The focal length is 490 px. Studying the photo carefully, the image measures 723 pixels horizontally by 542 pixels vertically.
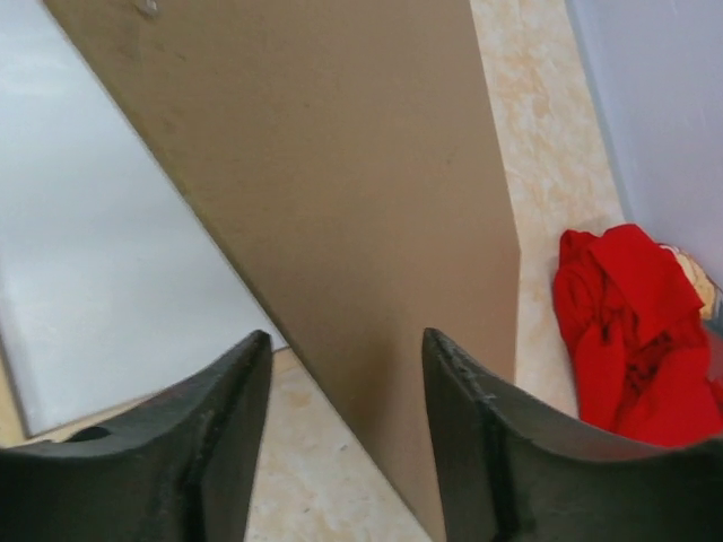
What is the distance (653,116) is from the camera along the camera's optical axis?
1.786 feet

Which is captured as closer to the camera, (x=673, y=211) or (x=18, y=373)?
(x=18, y=373)

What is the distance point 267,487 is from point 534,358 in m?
0.286

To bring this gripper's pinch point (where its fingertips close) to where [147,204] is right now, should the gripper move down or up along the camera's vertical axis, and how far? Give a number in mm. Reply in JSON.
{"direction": "up", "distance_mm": 71}

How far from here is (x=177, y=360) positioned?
1.190 ft

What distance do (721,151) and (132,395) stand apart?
58.9cm

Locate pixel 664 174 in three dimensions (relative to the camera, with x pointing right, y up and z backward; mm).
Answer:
(343, 109, -549)

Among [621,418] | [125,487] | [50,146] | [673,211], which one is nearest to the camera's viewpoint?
[125,487]

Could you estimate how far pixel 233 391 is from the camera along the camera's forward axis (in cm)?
10.5

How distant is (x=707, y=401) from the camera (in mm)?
461

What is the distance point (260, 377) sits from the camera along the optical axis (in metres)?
0.136

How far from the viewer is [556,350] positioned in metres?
0.505

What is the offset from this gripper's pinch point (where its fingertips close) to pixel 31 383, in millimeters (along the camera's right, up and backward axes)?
(-218, -54, -176)

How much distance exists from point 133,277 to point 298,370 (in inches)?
5.72

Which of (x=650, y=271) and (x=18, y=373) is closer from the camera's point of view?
(x=18, y=373)

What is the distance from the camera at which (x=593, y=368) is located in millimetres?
474

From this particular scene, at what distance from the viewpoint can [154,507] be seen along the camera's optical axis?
6.5 cm

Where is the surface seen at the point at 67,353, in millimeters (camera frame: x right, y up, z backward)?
(-204, -58, -335)

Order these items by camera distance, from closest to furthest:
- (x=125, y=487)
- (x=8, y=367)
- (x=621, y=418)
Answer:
(x=125, y=487)
(x=8, y=367)
(x=621, y=418)

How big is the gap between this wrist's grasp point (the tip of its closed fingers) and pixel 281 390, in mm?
260

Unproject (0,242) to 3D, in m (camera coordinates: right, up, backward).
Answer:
(-0.245, 0.020, -0.327)

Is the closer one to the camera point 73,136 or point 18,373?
point 18,373

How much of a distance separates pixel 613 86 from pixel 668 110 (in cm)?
7.1

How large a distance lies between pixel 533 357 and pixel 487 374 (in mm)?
415

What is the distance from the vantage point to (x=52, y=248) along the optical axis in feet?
1.110

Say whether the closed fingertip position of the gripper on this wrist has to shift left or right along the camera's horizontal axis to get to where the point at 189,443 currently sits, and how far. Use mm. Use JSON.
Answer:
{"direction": "left", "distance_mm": 24}
